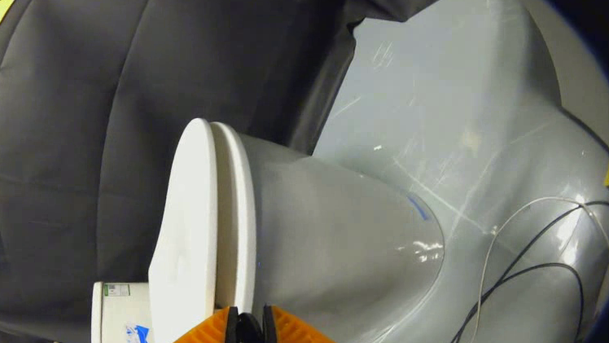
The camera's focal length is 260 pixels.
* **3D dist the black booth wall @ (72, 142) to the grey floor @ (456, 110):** 27 inches.
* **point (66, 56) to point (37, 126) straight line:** 8 inches.
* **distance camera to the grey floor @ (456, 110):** 10 inches.
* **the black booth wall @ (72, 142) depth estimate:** 15 inches.
